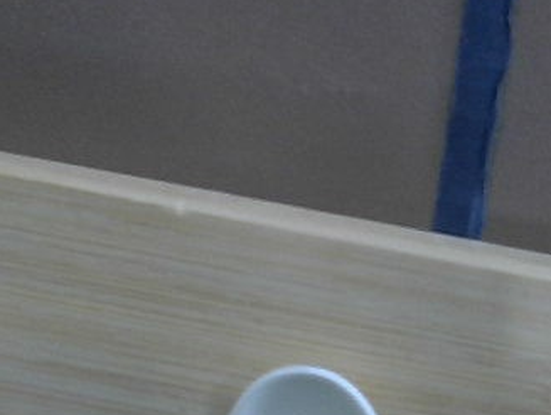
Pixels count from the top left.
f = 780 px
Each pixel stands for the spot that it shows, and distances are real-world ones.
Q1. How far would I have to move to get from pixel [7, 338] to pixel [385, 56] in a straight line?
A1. 8.8 centimetres

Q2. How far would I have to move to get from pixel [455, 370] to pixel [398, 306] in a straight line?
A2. 1.6 centimetres

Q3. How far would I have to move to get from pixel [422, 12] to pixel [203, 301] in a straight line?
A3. 6.7 centimetres

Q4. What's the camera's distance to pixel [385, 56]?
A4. 15.0 centimetres

